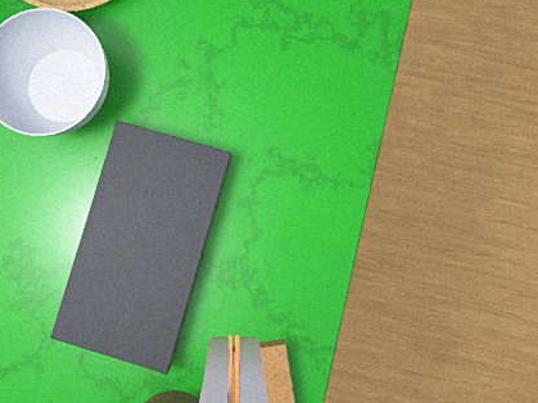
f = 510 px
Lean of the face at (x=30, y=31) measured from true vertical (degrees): 19
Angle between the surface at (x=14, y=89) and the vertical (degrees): 30
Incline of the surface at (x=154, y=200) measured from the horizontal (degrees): 0
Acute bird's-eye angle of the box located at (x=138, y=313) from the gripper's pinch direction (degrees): 74
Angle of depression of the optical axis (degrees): 89
